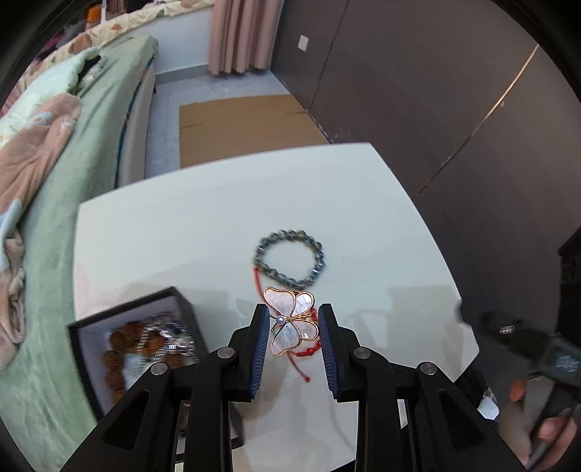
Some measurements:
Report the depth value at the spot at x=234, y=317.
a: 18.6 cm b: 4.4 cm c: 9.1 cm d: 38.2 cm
a: 18.6 cm
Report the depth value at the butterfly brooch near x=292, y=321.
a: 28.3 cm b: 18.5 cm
b: 18.5 cm
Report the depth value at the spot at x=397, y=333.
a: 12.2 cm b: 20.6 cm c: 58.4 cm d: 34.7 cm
b: 20.6 cm
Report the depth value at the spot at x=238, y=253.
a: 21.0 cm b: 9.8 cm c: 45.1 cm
a: 21.0 cm
